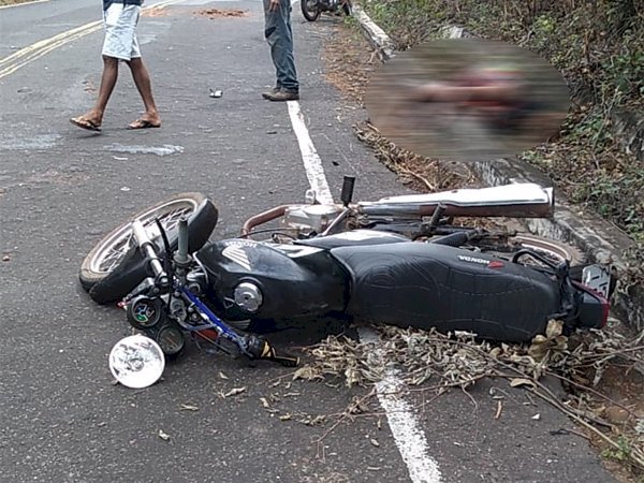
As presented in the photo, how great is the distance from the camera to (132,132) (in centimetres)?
820

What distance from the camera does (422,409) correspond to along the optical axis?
11.6ft

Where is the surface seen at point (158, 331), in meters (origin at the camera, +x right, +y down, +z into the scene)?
(-0.70, 0.38, 3.79)

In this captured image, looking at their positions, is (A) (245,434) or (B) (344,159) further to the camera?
(B) (344,159)

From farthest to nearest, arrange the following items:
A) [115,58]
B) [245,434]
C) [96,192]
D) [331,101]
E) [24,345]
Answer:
[331,101] → [115,58] → [96,192] → [24,345] → [245,434]

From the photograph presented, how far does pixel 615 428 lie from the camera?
3496 mm

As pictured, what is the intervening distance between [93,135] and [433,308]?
499cm

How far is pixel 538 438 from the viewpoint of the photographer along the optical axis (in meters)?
3.36

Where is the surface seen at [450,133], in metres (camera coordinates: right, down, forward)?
(0.38, -0.32, 2.61)

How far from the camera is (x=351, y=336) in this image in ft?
13.5

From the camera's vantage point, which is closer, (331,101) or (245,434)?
(245,434)

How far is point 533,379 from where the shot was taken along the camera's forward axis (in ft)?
12.2

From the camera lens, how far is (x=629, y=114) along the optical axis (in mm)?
6371

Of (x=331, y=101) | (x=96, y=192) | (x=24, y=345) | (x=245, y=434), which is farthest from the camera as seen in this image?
(x=331, y=101)

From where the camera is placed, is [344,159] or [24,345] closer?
[24,345]

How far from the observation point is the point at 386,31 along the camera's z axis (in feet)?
44.5

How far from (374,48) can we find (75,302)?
366 inches

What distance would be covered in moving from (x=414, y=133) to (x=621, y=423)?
1676mm

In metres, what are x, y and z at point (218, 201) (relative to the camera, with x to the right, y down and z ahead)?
(-0.72, -0.28, 6.19)

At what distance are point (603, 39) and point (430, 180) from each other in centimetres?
210

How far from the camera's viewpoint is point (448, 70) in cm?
259

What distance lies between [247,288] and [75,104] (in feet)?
20.5

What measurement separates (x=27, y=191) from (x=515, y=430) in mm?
4234
